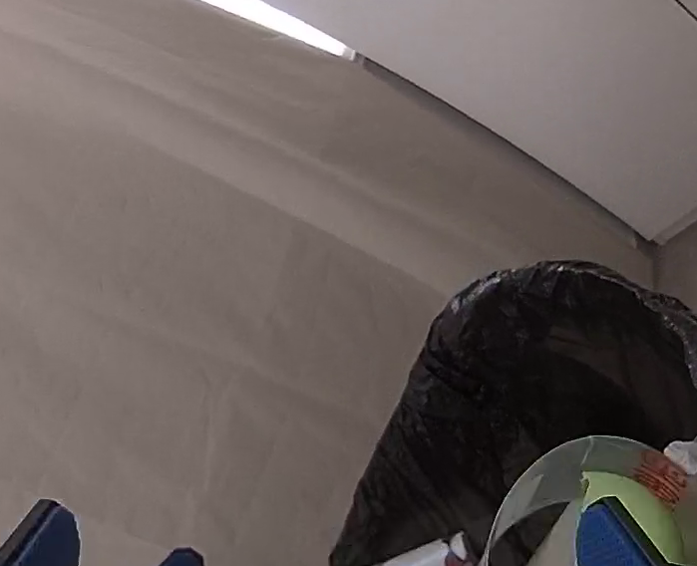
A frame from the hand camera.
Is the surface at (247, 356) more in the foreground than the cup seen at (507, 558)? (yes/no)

No.

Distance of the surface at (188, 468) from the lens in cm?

68.2 cm.

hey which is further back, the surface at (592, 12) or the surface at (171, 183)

The surface at (592, 12).

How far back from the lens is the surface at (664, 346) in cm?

23.9 cm.

